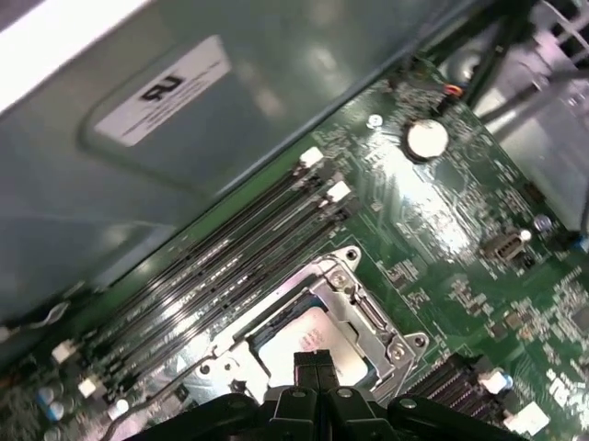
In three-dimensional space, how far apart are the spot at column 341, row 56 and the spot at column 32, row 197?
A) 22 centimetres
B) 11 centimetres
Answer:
B
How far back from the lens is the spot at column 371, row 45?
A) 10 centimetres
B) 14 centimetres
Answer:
B
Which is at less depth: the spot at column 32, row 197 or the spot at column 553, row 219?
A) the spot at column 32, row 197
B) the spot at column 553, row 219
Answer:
A
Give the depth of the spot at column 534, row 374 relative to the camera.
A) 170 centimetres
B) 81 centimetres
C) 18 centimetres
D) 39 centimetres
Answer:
C
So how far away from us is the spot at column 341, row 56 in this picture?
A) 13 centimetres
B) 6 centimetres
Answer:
A
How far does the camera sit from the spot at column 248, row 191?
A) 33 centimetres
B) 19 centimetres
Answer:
B
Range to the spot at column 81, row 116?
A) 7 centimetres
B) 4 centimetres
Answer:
A
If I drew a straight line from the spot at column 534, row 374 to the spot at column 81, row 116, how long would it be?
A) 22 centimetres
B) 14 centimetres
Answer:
A
